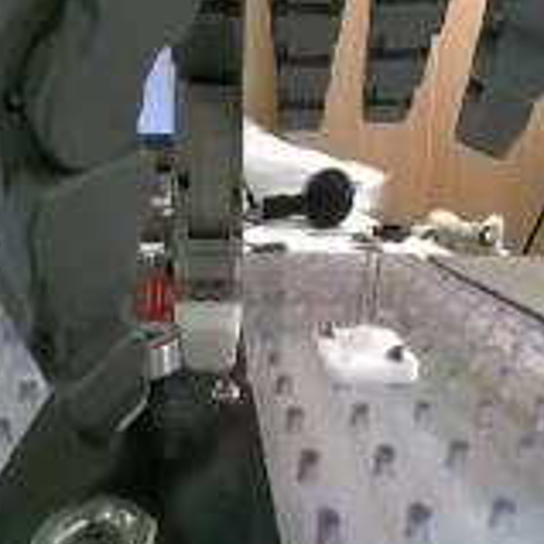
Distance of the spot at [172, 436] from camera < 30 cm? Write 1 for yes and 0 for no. 1
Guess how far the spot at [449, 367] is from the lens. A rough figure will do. approx. 21 cm
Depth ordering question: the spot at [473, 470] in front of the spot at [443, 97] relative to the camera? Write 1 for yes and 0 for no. 1
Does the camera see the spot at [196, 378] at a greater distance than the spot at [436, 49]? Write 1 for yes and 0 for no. 0
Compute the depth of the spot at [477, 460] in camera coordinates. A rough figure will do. approx. 14 cm
